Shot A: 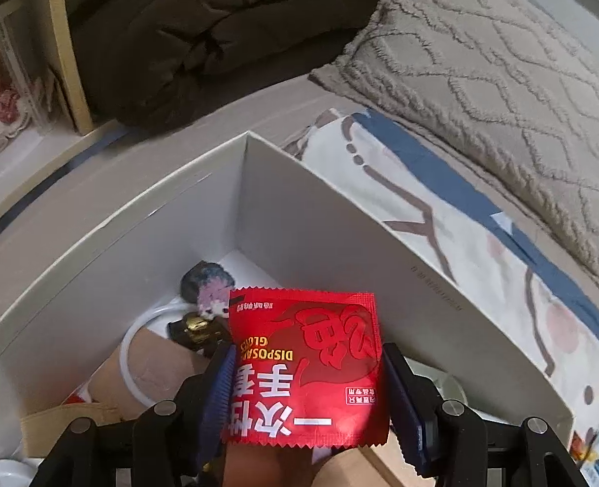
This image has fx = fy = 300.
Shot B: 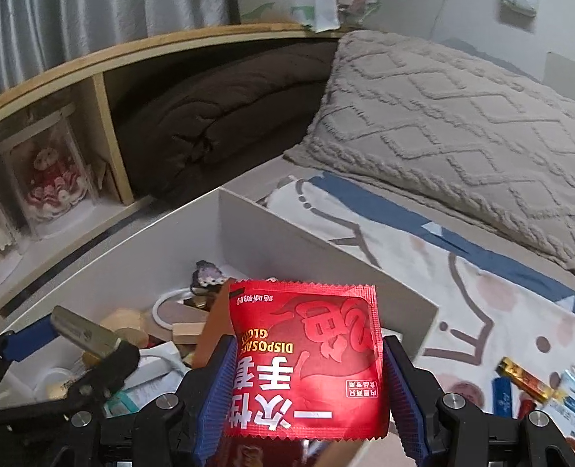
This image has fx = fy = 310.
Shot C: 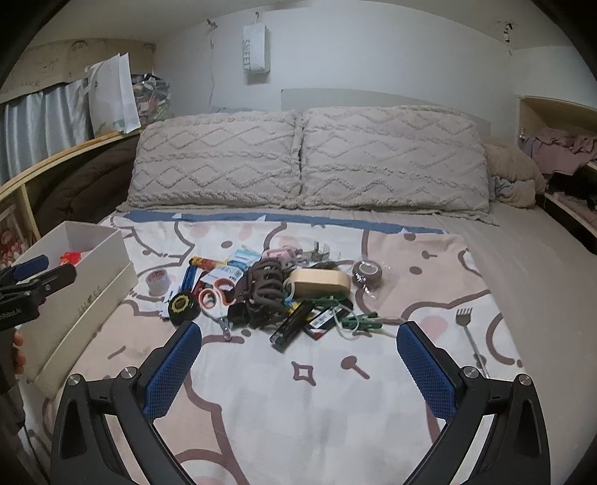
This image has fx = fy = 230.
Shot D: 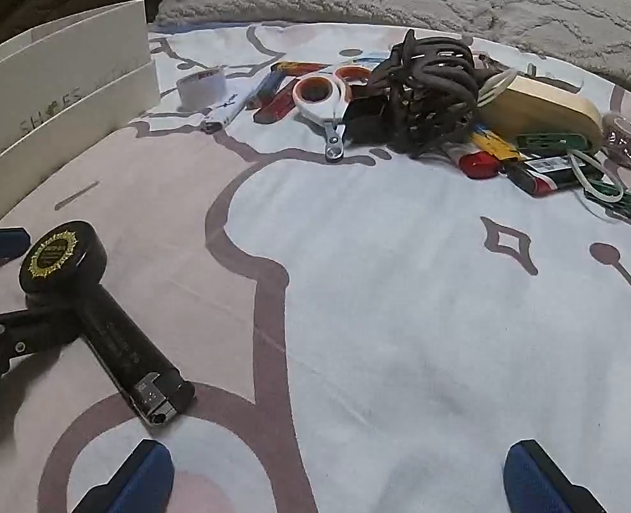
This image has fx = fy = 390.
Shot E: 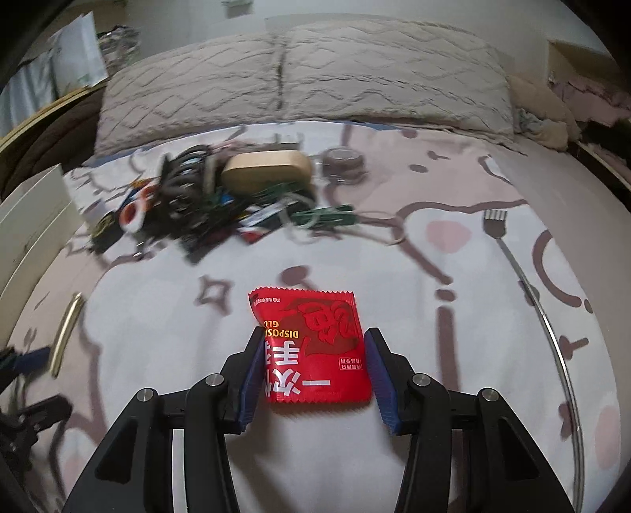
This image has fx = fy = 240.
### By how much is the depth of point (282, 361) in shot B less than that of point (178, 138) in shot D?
17.7 centimetres

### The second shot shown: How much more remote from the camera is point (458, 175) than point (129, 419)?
approx. 43.8 centimetres

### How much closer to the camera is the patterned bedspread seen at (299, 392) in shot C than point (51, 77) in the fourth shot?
3.9 centimetres

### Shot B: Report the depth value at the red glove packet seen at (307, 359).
approx. 9.8 centimetres

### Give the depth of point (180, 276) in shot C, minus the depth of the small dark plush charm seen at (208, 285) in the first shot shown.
20.6 centimetres

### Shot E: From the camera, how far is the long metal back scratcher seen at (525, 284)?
approx. 13.4 centimetres

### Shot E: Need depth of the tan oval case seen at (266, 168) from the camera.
approx. 19.8 centimetres

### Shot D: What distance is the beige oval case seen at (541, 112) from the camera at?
approx. 21.1 centimetres

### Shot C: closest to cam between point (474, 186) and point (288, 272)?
point (288, 272)

